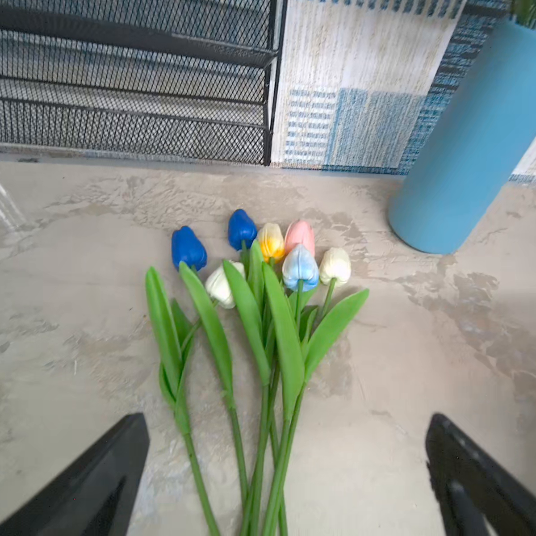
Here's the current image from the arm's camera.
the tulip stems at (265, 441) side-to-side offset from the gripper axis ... left 0.5 in
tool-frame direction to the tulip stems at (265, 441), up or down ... down
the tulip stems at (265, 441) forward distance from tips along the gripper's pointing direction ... 3.3 in
